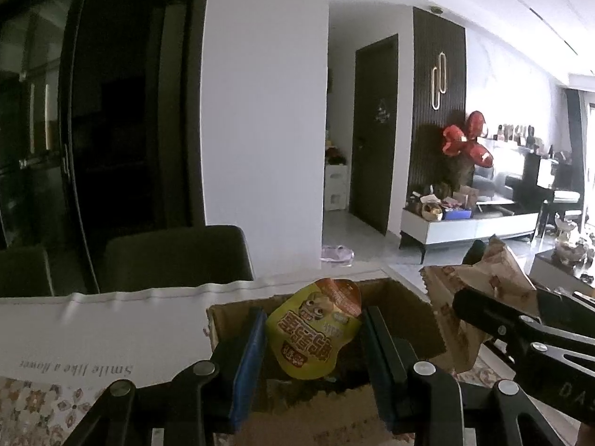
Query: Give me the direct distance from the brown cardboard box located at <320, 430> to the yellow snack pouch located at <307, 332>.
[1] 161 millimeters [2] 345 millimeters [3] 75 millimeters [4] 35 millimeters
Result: [1] 161 millimeters
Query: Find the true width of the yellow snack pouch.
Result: 30 millimeters
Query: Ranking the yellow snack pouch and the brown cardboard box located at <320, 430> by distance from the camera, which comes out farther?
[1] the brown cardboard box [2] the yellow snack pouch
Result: [1] the brown cardboard box
